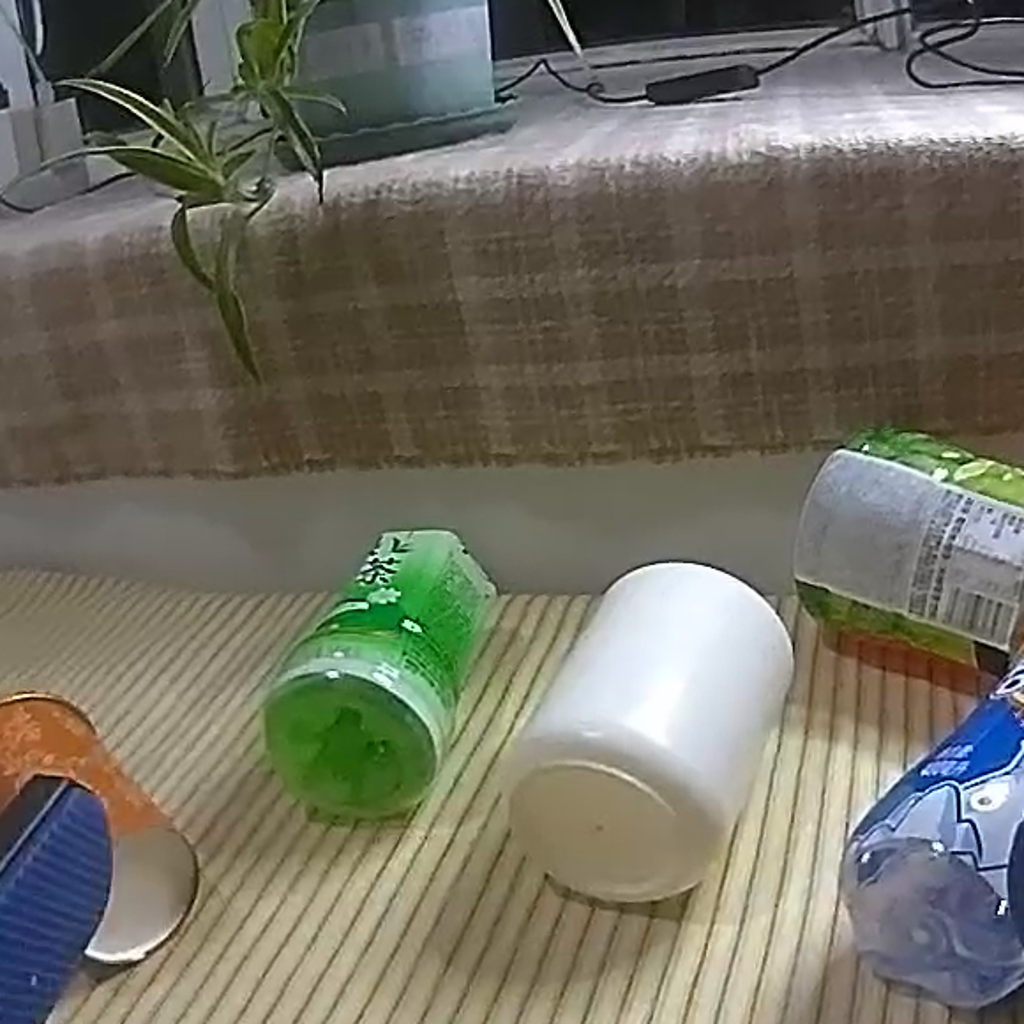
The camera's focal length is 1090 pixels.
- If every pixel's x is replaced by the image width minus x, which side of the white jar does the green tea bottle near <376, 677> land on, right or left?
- Right.
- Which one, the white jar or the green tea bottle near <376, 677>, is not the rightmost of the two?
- The green tea bottle.
